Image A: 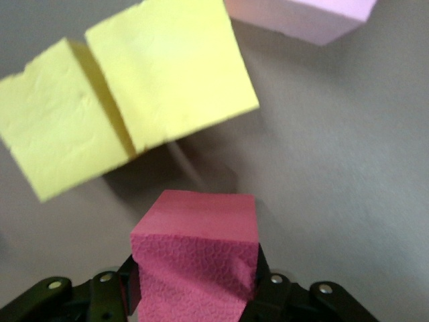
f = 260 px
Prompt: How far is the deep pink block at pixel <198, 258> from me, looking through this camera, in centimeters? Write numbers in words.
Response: twelve centimetres

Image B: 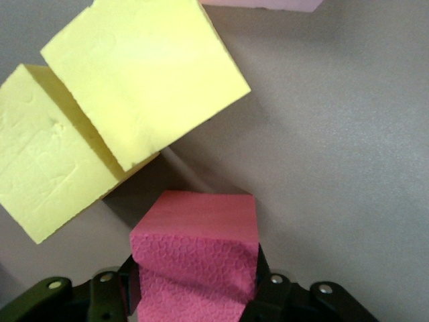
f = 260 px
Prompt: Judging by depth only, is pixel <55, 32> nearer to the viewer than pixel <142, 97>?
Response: no

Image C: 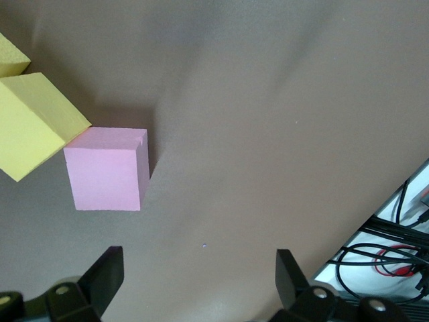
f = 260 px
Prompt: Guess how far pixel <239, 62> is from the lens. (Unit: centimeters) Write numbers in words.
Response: twenty-six centimetres

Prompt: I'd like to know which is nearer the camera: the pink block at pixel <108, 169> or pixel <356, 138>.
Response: the pink block at pixel <108, 169>

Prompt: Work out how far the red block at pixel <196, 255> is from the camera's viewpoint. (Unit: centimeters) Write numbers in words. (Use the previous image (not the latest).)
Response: twelve centimetres

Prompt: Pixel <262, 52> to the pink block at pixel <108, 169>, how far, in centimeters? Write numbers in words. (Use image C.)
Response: eighteen centimetres

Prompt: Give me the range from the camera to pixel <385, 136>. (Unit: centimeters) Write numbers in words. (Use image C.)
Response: thirty centimetres

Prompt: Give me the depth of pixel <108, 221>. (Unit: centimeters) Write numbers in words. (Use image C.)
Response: thirty-two centimetres

